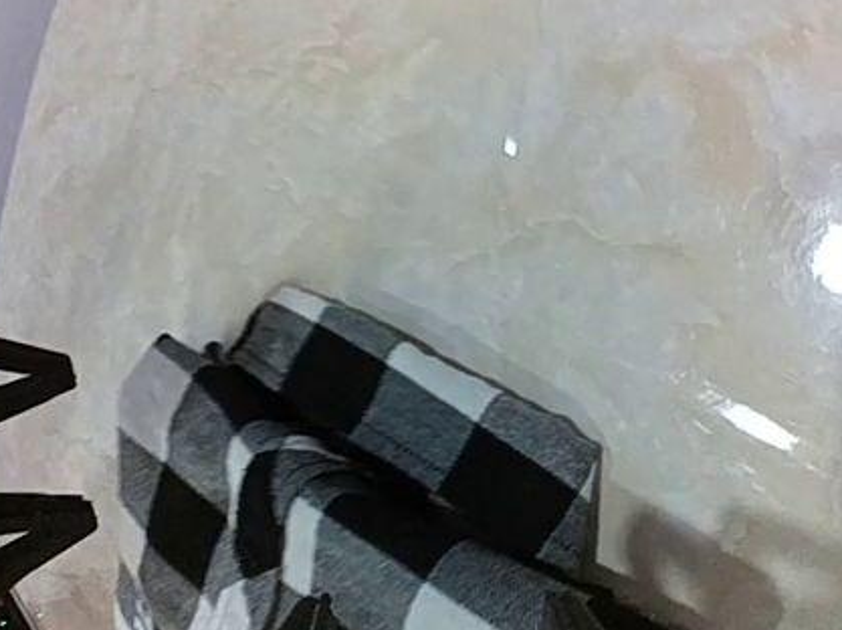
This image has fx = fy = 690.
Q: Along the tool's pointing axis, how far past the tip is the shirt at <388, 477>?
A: I'd say 108mm.
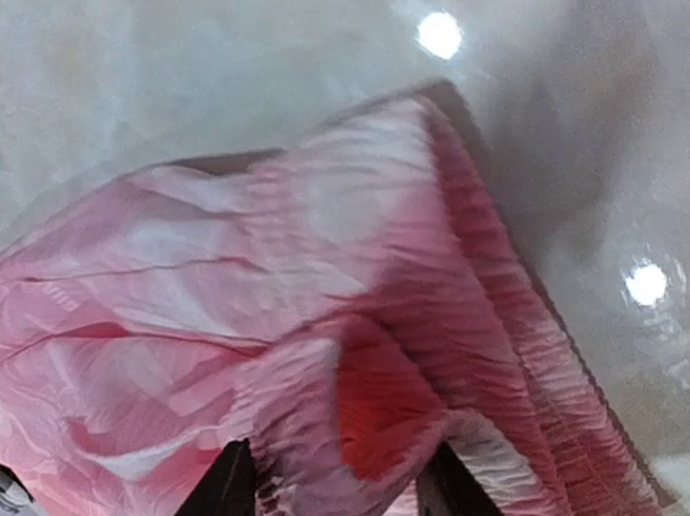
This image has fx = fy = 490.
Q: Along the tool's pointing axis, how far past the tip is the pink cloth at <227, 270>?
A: I'd say 45mm.
